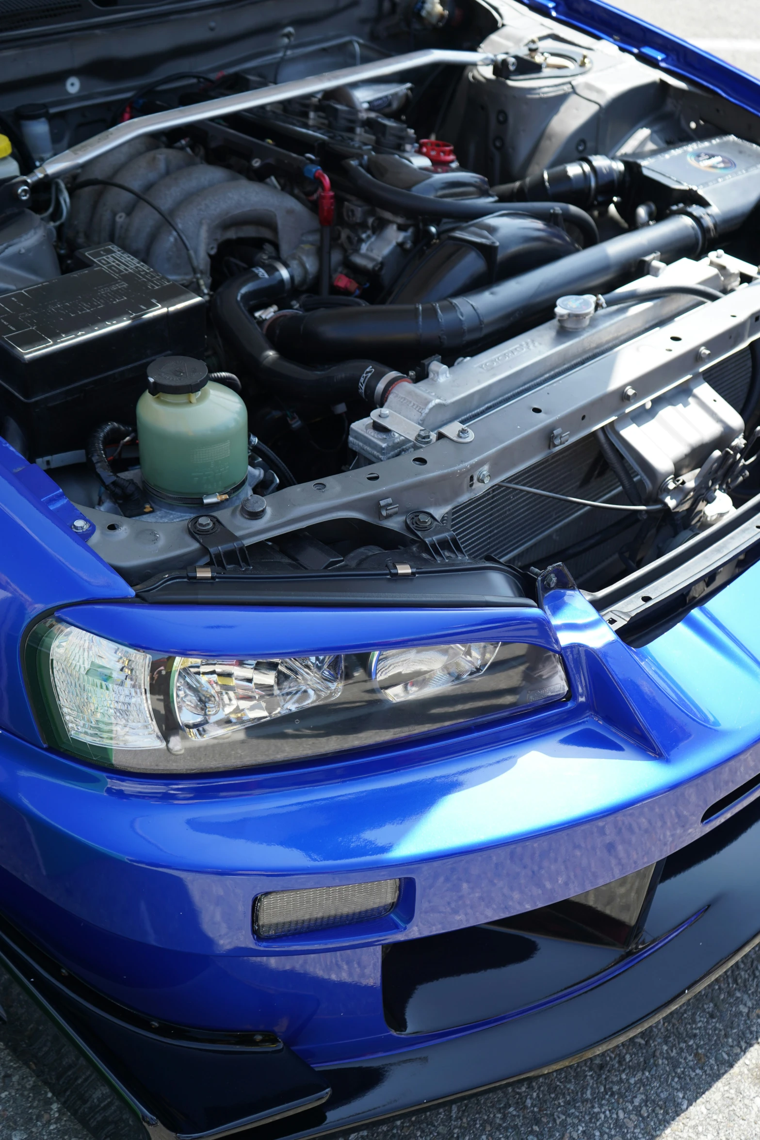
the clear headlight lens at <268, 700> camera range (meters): 1.6
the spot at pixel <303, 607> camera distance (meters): 1.6
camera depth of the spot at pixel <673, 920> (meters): 1.8
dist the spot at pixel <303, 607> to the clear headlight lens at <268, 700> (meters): 0.1
